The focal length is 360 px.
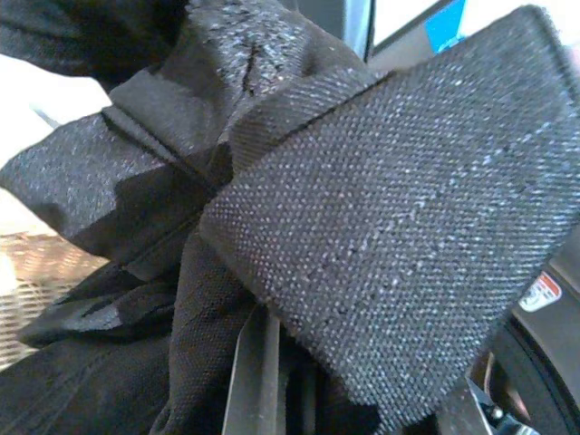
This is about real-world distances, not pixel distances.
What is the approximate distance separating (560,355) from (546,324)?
0.053 ft

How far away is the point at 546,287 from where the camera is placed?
0.184 meters

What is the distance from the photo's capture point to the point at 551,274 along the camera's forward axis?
0.182 metres

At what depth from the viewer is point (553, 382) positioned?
0.613ft

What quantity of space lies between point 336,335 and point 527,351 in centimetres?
19.1

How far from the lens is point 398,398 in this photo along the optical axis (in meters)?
0.060

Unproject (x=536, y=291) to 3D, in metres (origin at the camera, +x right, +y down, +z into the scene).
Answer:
(0.132, 0.038, 0.187)

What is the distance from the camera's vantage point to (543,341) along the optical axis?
7.37 inches

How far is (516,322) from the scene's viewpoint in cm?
19.7

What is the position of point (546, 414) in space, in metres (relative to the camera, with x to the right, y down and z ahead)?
(0.141, 0.106, 0.191)

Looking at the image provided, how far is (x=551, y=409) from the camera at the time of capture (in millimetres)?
188

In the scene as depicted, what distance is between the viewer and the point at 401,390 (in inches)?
2.38

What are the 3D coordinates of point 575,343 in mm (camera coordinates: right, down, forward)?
(145, 62, 177)

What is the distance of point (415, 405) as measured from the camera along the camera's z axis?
0.061 meters
